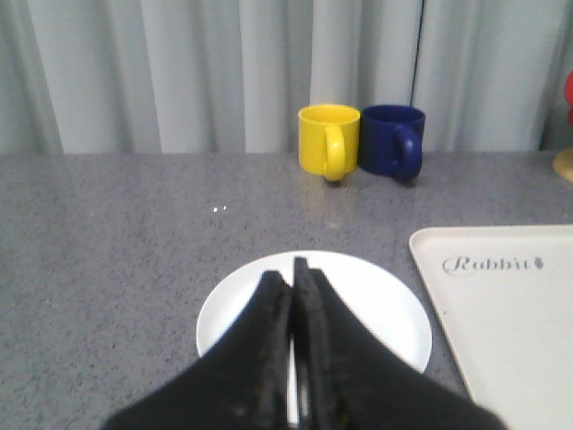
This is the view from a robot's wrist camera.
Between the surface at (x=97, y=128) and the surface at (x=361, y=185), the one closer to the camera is the surface at (x=361, y=185).
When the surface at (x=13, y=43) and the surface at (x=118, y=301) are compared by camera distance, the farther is the surface at (x=13, y=43).
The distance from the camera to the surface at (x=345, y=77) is 66.4 cm.
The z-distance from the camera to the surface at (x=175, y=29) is 63.0 cm.
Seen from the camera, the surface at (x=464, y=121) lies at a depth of 69.5 cm.
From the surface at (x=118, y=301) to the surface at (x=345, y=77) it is 44.4 cm.
